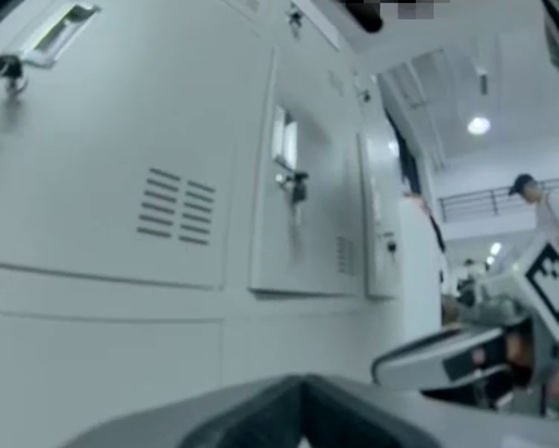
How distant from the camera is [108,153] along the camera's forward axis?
0.545ft

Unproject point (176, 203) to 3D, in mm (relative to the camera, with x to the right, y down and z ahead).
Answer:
(-94, -20, 200)

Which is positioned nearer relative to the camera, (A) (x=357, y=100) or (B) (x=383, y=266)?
(B) (x=383, y=266)

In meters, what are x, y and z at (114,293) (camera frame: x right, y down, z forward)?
(-0.130, 0.049, 0.149)

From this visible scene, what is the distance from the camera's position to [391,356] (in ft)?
0.496

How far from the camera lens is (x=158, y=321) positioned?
0.166 m

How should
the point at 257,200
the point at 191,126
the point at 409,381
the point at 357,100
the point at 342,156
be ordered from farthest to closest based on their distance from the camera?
the point at 357,100 → the point at 342,156 → the point at 257,200 → the point at 191,126 → the point at 409,381

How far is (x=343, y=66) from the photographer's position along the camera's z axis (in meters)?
0.604

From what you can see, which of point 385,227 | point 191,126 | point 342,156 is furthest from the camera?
point 385,227

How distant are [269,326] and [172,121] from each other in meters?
0.241

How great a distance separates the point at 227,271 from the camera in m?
0.222

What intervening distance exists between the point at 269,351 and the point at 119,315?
0.532ft

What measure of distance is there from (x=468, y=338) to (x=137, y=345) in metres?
0.263

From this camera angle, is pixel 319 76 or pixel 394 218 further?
pixel 394 218

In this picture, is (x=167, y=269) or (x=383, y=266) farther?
(x=383, y=266)

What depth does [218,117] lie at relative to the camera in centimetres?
24.9

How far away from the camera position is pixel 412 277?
24.00 inches

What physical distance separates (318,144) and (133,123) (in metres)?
0.279

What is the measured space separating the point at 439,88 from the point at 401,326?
17.363ft

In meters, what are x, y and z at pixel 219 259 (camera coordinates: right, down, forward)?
(-0.060, 0.034, 0.219)

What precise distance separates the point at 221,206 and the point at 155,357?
0.154 m

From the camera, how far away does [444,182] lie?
16.733ft

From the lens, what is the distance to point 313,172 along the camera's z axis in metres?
0.353
